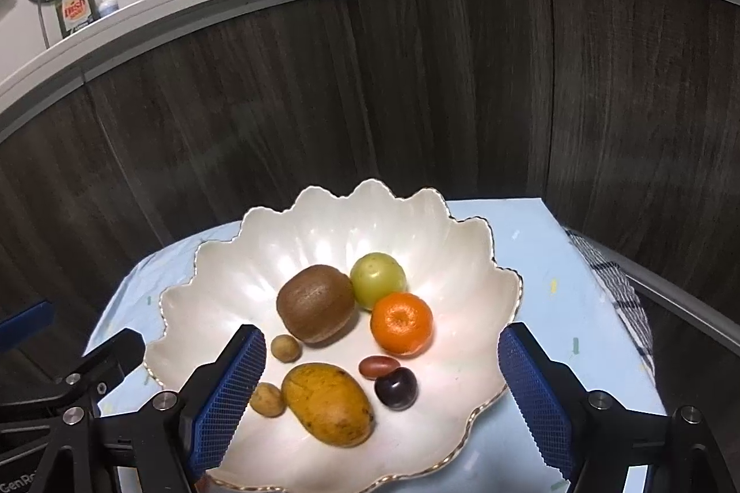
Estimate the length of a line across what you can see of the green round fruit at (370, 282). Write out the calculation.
Real size ≈ 4.3 cm
Endpoints: (353, 292), (400, 265)
Size in pixels = sqrt((400 - 353)^2 + (292 - 265)^2) = 54 px
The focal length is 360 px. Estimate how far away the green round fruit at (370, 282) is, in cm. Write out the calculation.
Depth = focal length * real size / size in pixels = 360 * 4.3 / 54 = 28.7 cm
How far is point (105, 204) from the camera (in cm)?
42.7
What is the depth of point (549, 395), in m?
0.076
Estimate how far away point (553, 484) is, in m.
0.166
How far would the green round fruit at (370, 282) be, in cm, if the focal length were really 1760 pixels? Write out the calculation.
Depth = focal length * real size / size in pixels = 1760 * 4.3 / 54 = 140.1 cm
